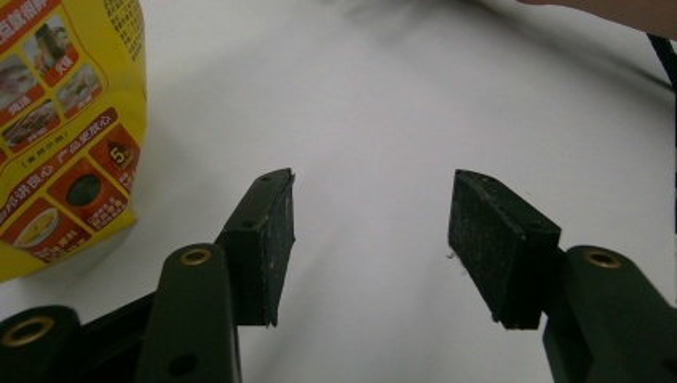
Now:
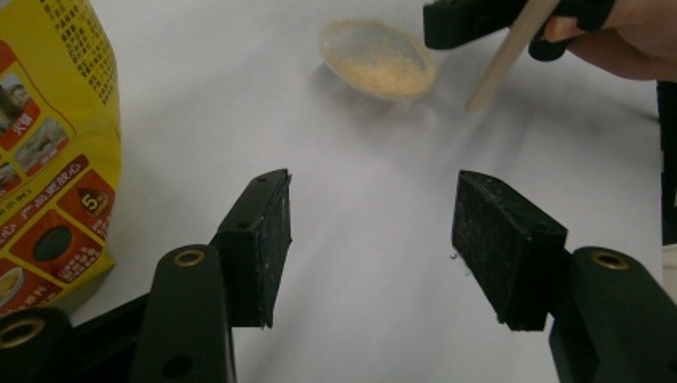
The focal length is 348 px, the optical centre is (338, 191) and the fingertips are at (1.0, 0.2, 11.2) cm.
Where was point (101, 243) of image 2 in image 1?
[126, 196]
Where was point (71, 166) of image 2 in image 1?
[102, 117]
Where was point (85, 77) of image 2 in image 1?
[117, 31]
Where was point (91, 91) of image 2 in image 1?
[122, 46]
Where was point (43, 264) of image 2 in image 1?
[76, 208]
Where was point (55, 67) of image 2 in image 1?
[92, 16]
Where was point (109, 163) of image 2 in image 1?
[135, 120]
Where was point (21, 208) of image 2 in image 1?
[58, 151]
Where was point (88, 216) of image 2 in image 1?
[116, 168]
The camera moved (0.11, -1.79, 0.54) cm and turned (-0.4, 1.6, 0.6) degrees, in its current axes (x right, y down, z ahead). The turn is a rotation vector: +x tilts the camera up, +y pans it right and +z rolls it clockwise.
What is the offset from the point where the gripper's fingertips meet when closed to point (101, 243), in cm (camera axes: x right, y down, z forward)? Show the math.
In image 1: (126, 196)
Lens distortion: small
Corrected for the turn = (126, 196) rotated by (0.4, -1.6, -0.6) degrees = (113, 196)
Parallax in y = 196 − 243 = -47 px
Pixels from centre = 196 − 191 = 5 px
Depth = (focal length × move down − pixels from centre × move ahead) / parallax = (348 × (-1.79) − 5 × 0.54) / (-47) = (-622.92 − 2.7) / (-47) = -625.62 / (-47) = 13.3 cm
Right of the camera = (x − centre x) × depth / focal length = (101 − 338) × 13.3 / 348 = -9.1 cm
Down from the camera = (y − centre y) × depth / focal length = (243 − 191) × 13.3 / 348 = 2.0 cm
From the fingertips = (right, down, depth) − fingertips = (-9.1, 2.0, 13.3) − (1.0, 0.2, 11.2) = (-10.1, 1.8, 2.1) cm
Between the fingers? no
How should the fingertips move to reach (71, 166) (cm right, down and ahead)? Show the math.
In image 1: (102, 117)
Lens distortion: small
Corrected for the turn = (102, 117) rotated by (0.4, -1.6, -0.6) degrees = (86, 116)
Parallax in y = 116 − 166 = -50 px
Pixels from centre = 116 − 191 = -75 px
Depth = (focal length × move down − pixels from centre × move ahead) / parallax = (348 × (-1.79) − (-75) × 0.54) / (-50) = (-622.92 − (-40.5)) / (-50) = -582.42 / (-50) = 11.6 cm
Right of the camera = (x − centre x) × depth / focal length = (71 − 338) × 11.6 / 348 = -8.9 cm
Down from the camera = (y − centre y) × depth / focal length = (166 − 191) × 11.6 / 348 = -0.8 cm
From the fingertips = (right, down, depth) − fingertips = (-8.9, -0.8, 11.6) − (1.0, 0.2, 11.2) = (-9.9, -1.0, 0.4) cm
Between the fingers? no
